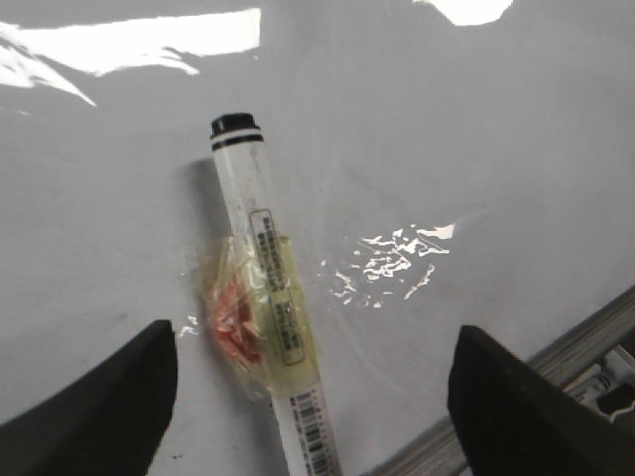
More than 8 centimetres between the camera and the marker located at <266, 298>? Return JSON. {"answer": true}
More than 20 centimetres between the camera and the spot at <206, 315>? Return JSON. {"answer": false}
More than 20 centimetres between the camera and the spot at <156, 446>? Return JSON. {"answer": false}
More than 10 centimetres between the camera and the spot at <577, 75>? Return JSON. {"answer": true}
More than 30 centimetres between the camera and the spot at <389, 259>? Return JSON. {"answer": false}
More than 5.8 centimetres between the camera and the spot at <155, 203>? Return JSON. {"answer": true}
